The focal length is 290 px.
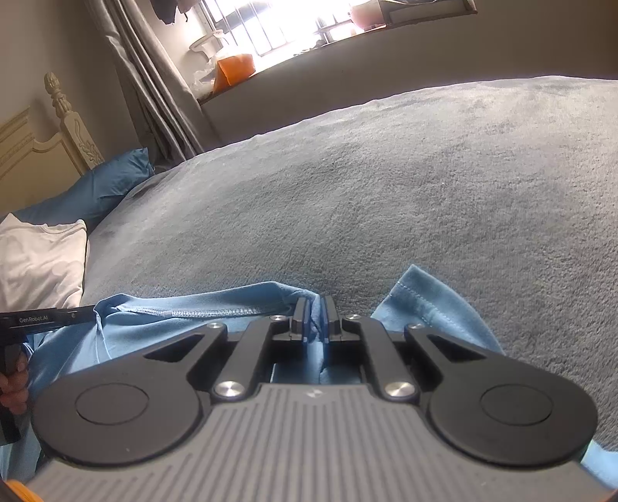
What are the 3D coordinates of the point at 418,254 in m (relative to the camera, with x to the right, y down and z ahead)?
(0.050, 0.006, 0.134)

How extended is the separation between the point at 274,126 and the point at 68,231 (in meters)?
1.018

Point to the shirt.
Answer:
(185, 328)

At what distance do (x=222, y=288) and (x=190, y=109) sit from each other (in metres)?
1.486

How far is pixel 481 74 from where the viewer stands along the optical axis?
78.0cm

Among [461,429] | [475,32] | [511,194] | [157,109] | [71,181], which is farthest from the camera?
[157,109]

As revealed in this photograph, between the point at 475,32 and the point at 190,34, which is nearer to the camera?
the point at 475,32

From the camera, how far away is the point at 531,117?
188 millimetres

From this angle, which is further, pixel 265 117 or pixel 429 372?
pixel 265 117

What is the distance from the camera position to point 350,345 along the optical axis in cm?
8.7

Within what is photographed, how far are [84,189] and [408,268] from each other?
99.5cm

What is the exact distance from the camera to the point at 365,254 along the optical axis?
0.494 feet

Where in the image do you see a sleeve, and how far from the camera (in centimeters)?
[429, 304], 10.4 centimeters

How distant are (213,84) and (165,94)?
0.864 feet

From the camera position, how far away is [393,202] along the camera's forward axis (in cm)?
17.6

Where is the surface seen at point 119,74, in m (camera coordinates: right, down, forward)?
(-0.989, -0.848, 1.021)

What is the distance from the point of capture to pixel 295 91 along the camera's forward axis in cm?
111.5

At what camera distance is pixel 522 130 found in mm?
177

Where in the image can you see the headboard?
[58,135]

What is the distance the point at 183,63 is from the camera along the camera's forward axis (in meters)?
1.527
